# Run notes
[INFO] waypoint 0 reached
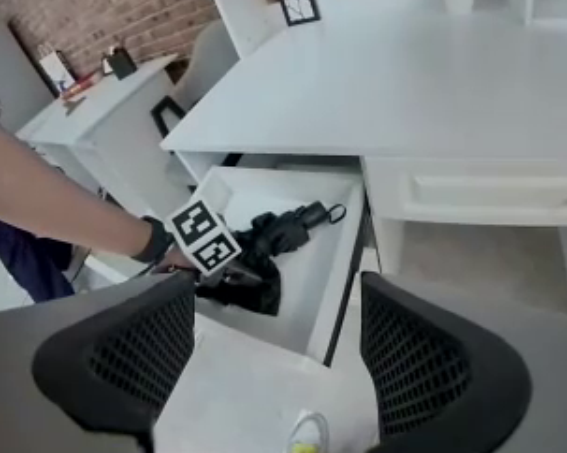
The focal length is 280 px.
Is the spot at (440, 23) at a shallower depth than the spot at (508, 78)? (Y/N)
N
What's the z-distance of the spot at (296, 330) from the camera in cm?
46.3
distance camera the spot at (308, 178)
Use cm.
52.1
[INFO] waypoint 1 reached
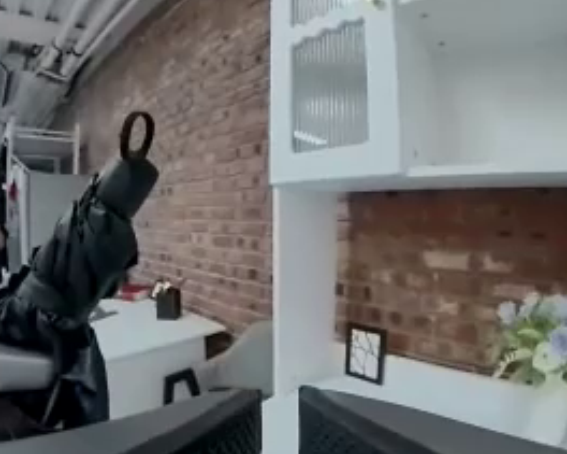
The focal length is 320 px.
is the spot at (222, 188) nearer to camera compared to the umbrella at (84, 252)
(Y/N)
N
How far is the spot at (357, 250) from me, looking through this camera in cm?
90.3
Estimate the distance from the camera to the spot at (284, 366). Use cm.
73.1
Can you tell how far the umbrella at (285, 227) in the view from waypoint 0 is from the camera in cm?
51.5
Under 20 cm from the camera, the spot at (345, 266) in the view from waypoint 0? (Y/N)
N
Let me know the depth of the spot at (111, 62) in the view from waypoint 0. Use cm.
98.6
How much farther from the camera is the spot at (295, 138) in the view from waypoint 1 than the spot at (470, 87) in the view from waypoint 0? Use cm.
32.1
